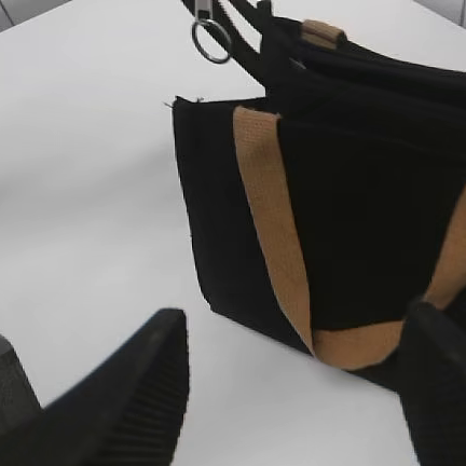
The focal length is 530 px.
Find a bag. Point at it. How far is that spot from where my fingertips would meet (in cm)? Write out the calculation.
Where the fingertips would meet: at (295, 350), depth ~ 12.1 cm
Bag: at (358, 202), depth ~ 27.3 cm
Ahead = object depth - fingertip depth = 27.3 - 12.1 = 15.2 cm
Right of the fingertips ~ 3.1 cm
Down from the fingertips ~ -4.5 cm
Distance = sqrt(ahead**2 + right**2 + down**2) = sqrt(15.2**2 + 3.1**2 + (-4.5)**2) = 16.2 cm
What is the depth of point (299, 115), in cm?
27.2
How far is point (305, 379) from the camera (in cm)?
36.2
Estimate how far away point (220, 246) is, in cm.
33.8
